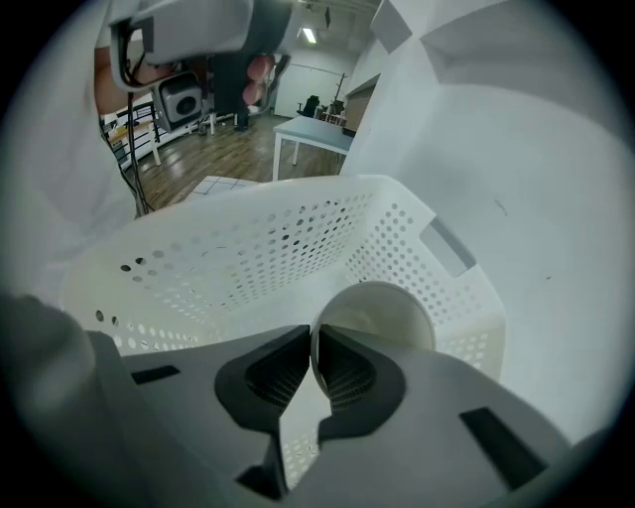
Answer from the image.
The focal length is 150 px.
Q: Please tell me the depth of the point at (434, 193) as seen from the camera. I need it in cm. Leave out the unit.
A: 40.9
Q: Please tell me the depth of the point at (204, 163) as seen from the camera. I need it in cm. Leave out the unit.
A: 193.7
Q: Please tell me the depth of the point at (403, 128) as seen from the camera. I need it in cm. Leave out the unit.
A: 55.2
